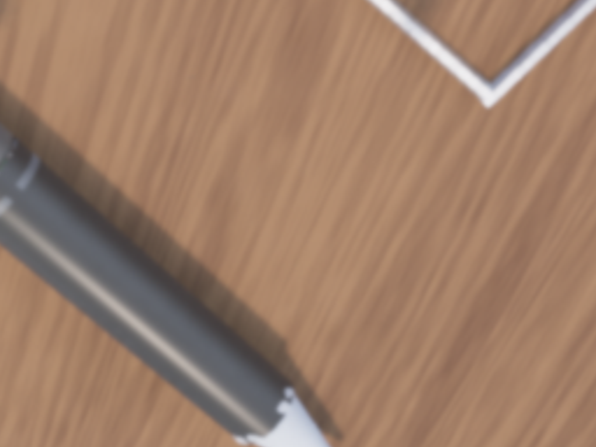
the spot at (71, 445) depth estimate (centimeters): 21.8
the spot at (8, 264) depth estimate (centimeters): 19.2
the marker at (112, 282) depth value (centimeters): 17.8
